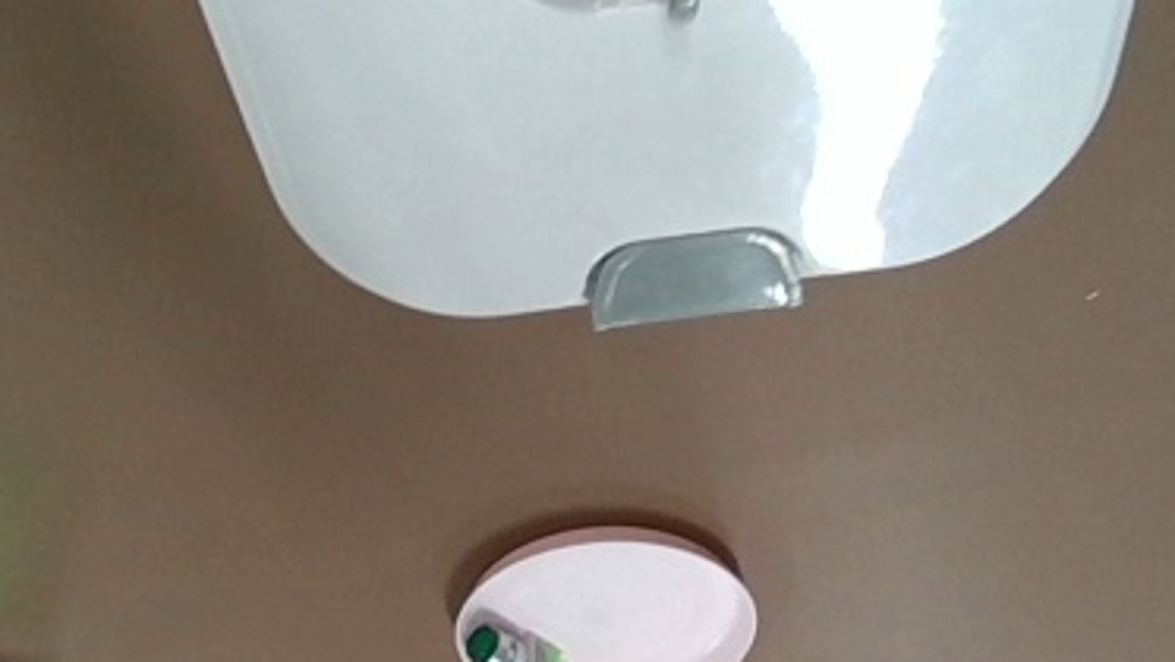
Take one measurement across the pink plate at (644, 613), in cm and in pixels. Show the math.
Real size: about 18.2 cm
Opposite edges: (458, 621), (754, 621)
Apparent size = 754 - 458 = 296 px
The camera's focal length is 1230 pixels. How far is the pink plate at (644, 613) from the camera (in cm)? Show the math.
Distance = focal length * real size / apparent size = 1230 * 18.2 / 296 = 75.6 cm
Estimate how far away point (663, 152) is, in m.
0.338
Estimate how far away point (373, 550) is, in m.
0.712
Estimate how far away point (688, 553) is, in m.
0.700
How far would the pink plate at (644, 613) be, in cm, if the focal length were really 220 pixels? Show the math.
Distance = focal length * real size / apparent size = 220 * 18.2 / 296 = 13.5 cm
